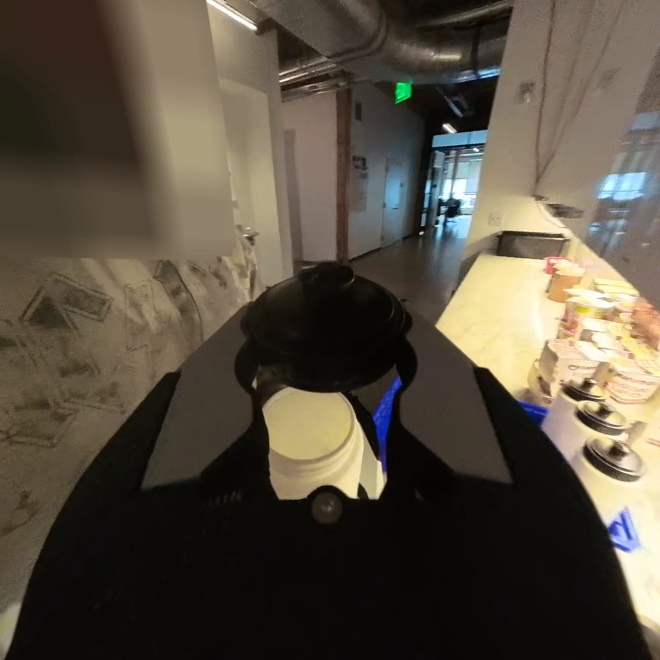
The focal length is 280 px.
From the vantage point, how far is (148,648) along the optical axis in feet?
0.12

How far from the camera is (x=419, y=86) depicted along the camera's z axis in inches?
195.00

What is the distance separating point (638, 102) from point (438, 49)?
1731mm

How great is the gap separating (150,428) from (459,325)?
1319mm

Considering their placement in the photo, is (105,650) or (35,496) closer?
(105,650)

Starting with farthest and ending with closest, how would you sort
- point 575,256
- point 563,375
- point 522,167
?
point 522,167 → point 575,256 → point 563,375

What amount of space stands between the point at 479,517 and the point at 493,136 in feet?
10.89

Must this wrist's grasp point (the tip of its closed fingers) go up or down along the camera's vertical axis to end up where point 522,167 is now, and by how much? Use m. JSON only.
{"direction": "up", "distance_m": 1.410}

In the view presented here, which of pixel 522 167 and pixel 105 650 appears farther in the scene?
pixel 522 167

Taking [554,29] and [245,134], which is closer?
[554,29]

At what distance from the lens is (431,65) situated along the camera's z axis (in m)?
2.76

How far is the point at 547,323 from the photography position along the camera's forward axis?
4.072ft

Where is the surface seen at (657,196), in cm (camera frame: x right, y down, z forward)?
(27.7, -11.3, 23.5)

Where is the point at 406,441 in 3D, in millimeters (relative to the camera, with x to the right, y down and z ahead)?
(19, 28, 70)

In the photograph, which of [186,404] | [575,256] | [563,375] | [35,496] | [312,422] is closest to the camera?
[186,404]

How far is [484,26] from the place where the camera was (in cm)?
250.0

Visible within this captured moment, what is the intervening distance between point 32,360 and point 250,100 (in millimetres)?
3843

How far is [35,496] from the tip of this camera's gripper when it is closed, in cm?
27.5

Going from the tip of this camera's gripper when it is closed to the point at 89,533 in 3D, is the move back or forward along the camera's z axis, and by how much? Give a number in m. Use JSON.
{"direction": "back", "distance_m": 0.101}

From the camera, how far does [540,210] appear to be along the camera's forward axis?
2.44 metres

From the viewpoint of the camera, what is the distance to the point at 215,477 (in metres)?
0.06

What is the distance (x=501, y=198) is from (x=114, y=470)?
327.4 cm

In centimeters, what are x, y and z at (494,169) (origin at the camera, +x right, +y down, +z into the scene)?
(151.4, -147.9, 255.4)

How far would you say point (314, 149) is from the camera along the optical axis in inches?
188.09

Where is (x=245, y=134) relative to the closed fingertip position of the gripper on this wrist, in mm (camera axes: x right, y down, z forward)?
(-971, -2234, 3033)

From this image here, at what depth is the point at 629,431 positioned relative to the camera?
0.61m

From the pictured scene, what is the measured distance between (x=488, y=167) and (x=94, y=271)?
3.22 metres
